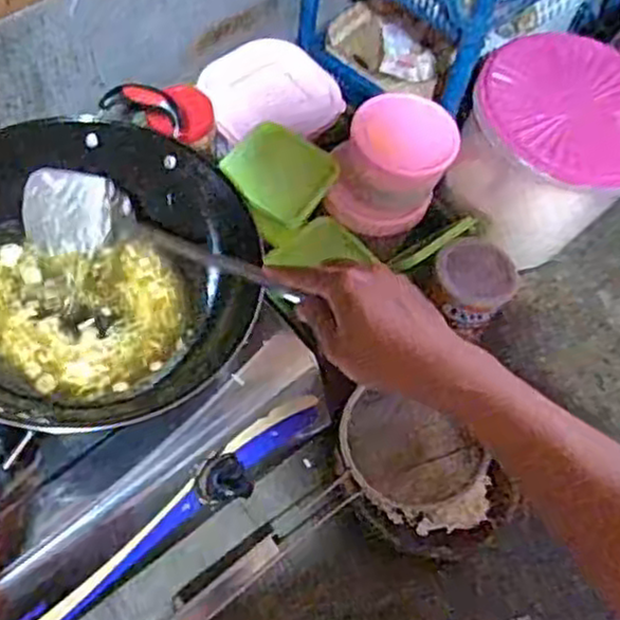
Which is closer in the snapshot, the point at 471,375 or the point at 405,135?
the point at 471,375

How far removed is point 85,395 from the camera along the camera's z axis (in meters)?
0.634

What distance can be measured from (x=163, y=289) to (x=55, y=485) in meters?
0.201

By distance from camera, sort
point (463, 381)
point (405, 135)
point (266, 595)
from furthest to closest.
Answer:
point (405, 135)
point (266, 595)
point (463, 381)

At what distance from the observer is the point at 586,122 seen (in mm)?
857

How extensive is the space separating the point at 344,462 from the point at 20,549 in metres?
0.328

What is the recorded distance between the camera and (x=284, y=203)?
31.61 inches

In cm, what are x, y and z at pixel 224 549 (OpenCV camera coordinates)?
(-8.5, 23.2, 73.9)

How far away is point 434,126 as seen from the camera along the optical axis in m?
0.821

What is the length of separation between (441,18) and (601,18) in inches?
13.45

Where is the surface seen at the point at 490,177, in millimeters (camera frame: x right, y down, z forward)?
(195, -149, 885)

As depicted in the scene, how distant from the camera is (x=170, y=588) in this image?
0.723 metres

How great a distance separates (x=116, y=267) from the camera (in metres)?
0.711

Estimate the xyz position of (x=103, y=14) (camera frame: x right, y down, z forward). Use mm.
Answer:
(-216, -308, 759)

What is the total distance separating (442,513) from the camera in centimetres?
79.1

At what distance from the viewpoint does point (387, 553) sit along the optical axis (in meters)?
0.780

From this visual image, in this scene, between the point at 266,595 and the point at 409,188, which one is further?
the point at 409,188

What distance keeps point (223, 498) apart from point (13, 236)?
12.46 inches

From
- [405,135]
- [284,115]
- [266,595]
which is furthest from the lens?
[284,115]

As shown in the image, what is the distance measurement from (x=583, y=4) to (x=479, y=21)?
1.146 ft

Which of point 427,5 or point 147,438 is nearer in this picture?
point 147,438

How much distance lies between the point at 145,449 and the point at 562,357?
0.510 m

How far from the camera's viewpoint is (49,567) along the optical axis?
62.3 cm
